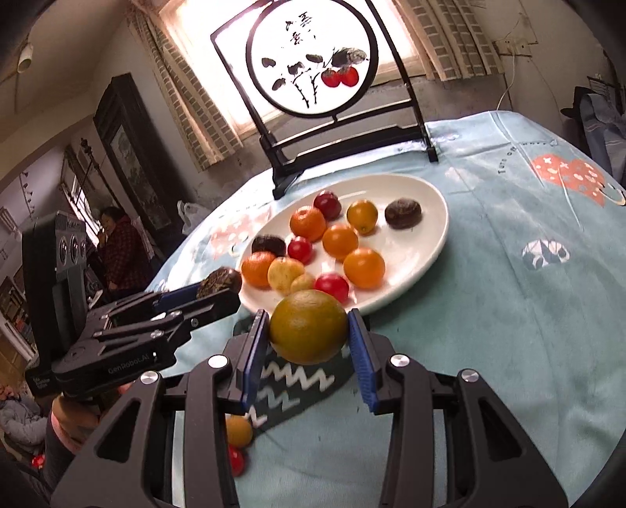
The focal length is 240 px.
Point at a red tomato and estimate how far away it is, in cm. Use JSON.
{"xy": [333, 284], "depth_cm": 20.1}
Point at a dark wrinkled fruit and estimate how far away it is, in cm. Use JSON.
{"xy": [403, 214], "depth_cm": 24.7}
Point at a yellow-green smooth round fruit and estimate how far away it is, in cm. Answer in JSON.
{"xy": [309, 321], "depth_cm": 10.9}
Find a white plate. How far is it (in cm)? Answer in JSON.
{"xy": [409, 251], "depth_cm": 22.5}
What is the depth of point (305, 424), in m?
0.144
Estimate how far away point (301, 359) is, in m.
0.108
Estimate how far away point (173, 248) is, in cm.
173.3
